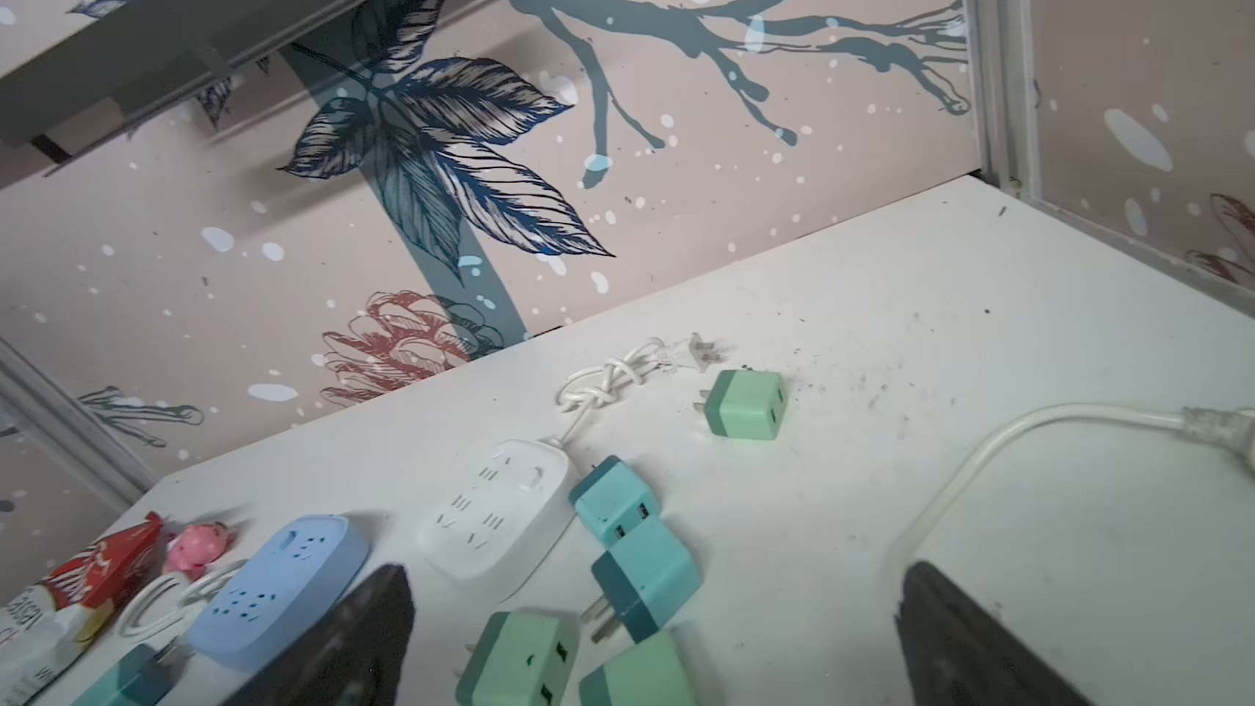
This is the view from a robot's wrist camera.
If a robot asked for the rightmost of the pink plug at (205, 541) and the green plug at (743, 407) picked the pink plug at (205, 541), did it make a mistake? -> Yes.
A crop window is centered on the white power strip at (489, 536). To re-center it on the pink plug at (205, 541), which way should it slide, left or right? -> Left.
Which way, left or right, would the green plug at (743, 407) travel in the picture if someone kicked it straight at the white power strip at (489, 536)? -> Left.
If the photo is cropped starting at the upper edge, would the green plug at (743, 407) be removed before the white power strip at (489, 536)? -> Yes.
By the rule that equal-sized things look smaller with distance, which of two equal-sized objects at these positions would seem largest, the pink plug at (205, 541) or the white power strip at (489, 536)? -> The white power strip.
